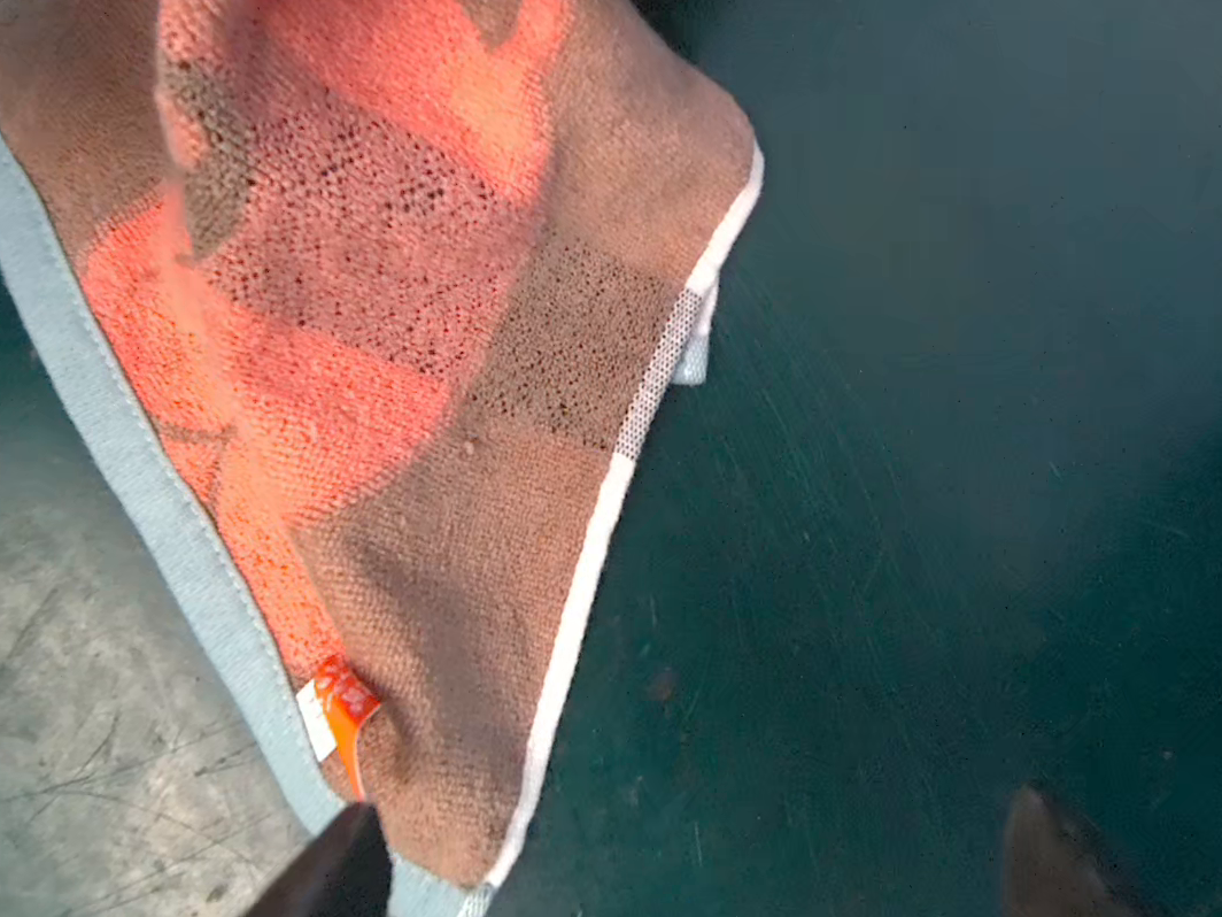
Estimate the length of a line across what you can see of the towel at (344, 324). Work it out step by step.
Actual size ≈ 17.2 cm
Endpoints: (11, 290), (705, 362)
Size in pixels = √((705 − 11)² + (362 − 290)²) = 698 px
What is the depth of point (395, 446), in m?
0.18
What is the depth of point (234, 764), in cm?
18.0
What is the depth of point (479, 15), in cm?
17.3
